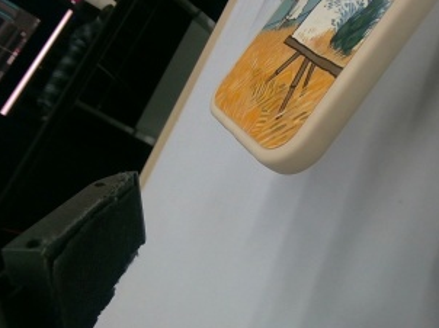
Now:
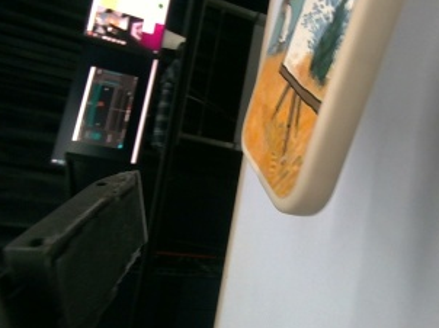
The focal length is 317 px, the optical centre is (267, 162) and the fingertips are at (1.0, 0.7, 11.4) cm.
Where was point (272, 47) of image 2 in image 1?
[274, 22]
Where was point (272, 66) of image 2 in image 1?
[273, 37]
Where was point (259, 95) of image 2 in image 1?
[247, 61]
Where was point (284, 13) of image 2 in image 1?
out of view
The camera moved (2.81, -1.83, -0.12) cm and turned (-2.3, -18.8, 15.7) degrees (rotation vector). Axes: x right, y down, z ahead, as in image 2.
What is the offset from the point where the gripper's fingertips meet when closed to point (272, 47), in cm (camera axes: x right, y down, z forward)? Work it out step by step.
In image 1: (274, 22)
Lens distortion: small
With the camera's turn undone = (274, 22) rotated by (2.3, 18.8, -15.7) degrees = (339, -11)
Shift in x = 339 - 272 = 67 px
Pixels from centre = 339 - 267 = 72 px
Depth = (focal length × move right - pixels from centre × move ahead) / shift = (317 × 2.81 - 72 × (-0.12)) / 67 = (890.77 - (-8.64)) / 67 = 899.41 / 67 = 13.4 cm
Right of the camera = (x - centre x) × depth / focal length = (272 - 267) × 13.4 / 317 = 0.2 cm
Down from the camera = (y - centre y) × depth / focal length = (47 - 162) × 13.4 / 317 = -4.9 cm
Offset = (right, down, depth) - fingertips = (0.2, -4.9, 13.4) - (1.0, 0.7, 11.4) = (-0.8, -5.6, 2.0) cm
Between the fingers? no
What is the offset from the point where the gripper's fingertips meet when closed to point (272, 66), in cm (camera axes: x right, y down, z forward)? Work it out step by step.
In image 1: (273, 37)
Lens distortion: small
With the camera's turn undone = (273, 37) rotated by (2.3, 18.8, -15.7) degrees = (342, 5)
Shift in x = 342 - 272 = 70 px
Pixels from centre = 342 - 267 = 75 px
Depth = (focal length × move right - pixels from centre × move ahead) / shift = (317 × 2.81 - 75 × (-0.12)) / 70 = (890.77 - (-9)) / 70 = 899.77 / 70 = 12.9 cm
Right of the camera = (x - centre x) × depth / focal length = (272 - 267) × 12.9 / 317 = 0.2 cm
Down from the camera = (y - centre y) × depth / focal length = (66 - 162) × 12.9 / 317 = -3.9 cm
Offset = (right, down, depth) - fingertips = (0.2, -3.9, 12.9) - (1.0, 0.7, 11.4) = (-0.8, -4.6, 1.5) cm
Between the fingers? no
